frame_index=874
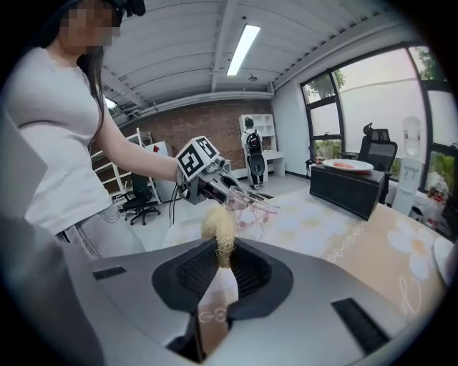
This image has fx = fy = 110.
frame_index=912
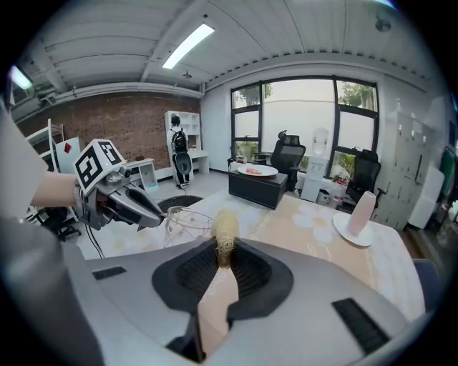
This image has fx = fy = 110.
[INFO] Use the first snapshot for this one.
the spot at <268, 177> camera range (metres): 3.17
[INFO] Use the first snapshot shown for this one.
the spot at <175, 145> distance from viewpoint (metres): 2.83
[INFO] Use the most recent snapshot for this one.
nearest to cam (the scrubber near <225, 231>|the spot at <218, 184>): scrubber near <225, 231>
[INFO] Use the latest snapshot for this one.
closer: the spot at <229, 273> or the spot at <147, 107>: spot at <229, 273>
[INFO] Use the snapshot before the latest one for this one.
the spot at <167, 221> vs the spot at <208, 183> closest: spot at <208, 183>
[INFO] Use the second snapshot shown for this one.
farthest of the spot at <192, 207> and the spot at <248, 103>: spot at <248, 103>
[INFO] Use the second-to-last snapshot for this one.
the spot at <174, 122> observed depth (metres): 2.65
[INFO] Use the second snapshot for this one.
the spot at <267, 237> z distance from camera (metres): 0.25
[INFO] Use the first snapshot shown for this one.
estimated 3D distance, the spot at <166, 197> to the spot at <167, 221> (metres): 0.96
